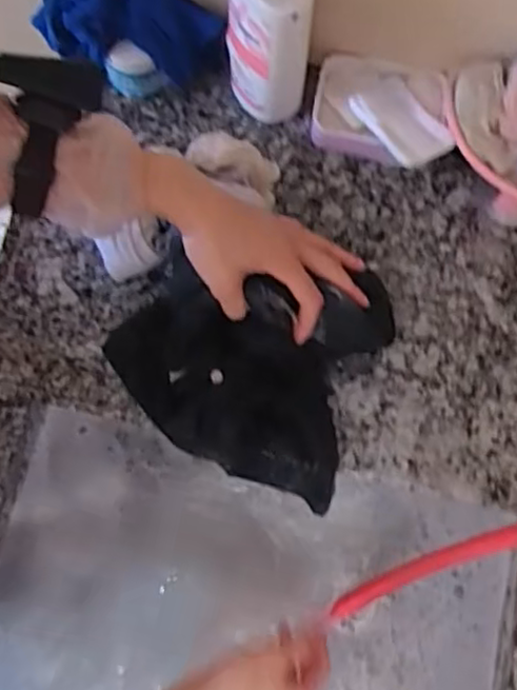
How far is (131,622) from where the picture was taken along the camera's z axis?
2.383 feet

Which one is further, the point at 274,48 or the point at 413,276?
the point at 413,276

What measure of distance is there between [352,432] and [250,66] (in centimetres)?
35.2

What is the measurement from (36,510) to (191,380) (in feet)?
0.948

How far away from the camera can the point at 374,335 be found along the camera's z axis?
629 millimetres

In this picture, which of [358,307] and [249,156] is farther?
[249,156]

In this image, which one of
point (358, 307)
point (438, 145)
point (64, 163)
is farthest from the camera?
point (438, 145)

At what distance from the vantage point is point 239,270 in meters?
0.557

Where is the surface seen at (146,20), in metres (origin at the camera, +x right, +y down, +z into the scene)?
(-0.103, -0.299, 0.661)

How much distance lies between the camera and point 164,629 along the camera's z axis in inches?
28.28

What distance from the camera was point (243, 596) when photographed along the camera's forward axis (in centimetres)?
71.1

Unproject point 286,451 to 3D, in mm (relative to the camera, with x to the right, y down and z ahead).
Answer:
(26, 96, 640)

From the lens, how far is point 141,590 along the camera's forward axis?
2.398 feet

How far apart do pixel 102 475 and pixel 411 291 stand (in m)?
0.382

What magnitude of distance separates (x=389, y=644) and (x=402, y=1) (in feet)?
2.044

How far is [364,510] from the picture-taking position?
0.755 m

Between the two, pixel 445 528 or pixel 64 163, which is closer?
pixel 64 163

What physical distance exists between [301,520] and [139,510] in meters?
0.173

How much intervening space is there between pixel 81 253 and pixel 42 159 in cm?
21.6

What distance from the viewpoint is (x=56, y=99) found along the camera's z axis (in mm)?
482

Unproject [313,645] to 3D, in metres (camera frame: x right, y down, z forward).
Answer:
(0.047, 0.260, 0.614)

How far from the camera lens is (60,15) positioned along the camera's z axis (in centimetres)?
67.6

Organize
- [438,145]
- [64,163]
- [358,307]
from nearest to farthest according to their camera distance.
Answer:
1. [64,163]
2. [358,307]
3. [438,145]
